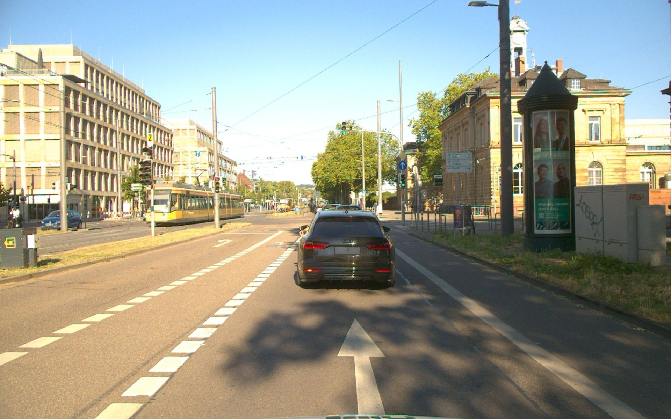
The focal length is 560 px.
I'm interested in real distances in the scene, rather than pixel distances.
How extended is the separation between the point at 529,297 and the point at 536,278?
6.23 ft

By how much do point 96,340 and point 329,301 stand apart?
12.0 feet

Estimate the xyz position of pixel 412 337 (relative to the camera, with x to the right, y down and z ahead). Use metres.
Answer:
(0.83, 1.46, 6.56)

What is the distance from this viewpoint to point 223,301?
883 cm

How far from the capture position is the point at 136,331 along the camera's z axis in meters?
6.75

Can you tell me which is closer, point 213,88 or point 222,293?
point 222,293

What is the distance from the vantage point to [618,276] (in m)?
10.2

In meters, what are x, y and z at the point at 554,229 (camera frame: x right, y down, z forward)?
(6.11, 0.64, 16.19)

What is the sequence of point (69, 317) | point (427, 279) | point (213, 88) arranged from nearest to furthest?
point (69, 317) → point (427, 279) → point (213, 88)

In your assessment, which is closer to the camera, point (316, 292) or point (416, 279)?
point (316, 292)

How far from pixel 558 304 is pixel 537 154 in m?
8.49

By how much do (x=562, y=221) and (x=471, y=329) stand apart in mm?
10311

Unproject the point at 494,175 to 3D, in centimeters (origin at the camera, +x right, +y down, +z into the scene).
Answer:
(1305, -247, 4799)

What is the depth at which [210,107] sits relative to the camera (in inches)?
1418

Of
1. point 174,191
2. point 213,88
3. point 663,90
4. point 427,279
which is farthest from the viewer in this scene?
point 174,191

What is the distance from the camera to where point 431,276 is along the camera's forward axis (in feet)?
39.8

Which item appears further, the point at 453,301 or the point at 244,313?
the point at 453,301

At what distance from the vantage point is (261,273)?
12514 mm

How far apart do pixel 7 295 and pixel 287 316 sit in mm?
5098

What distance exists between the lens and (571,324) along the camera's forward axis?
7.32 metres

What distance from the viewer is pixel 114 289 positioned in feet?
33.2

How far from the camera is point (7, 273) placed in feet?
37.1

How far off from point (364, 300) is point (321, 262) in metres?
1.20
